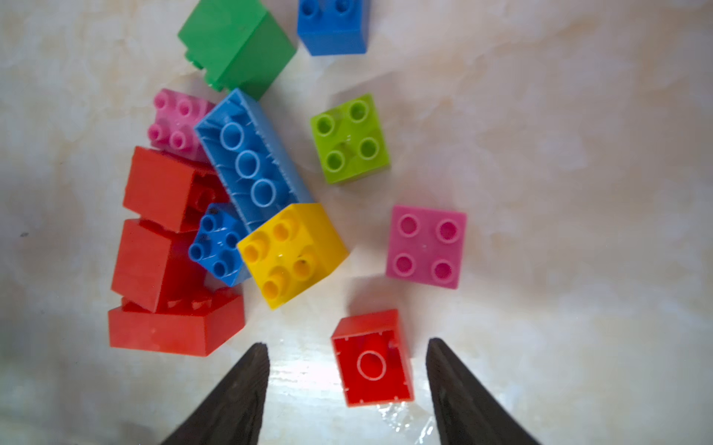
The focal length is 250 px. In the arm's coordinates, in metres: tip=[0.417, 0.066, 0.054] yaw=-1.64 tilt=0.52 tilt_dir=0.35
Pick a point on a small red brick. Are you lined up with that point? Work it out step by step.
Small red brick: pixel (372, 360)
Where the gripper would land: (359, 329)
Offset right in the picture ≈ 0.006 m
Offset up in the picture ≈ -0.014 m
Picture right, in the arm's axes = (cos(yaw), sin(yaw)) = (cos(-1.64), sin(-1.64)) = (-0.069, -0.998)
Picture up, in the arm's axes = (-sin(yaw), cos(yaw)) = (0.998, -0.069)
Move = offset right × picture right + offset up × picture up = 0.006 × (-0.069, -0.998) + (-0.014) × (0.998, -0.069) = (-0.014, -0.005) m
Goal = tip + move = (0.417, 0.066) + (-0.014, -0.005) = (0.403, 0.061) m
Distance to move = √((-0.014)² + (-0.005)²) = 0.015 m
Lined up (within 0.02 m)? 0.015 < 0.02, so yes
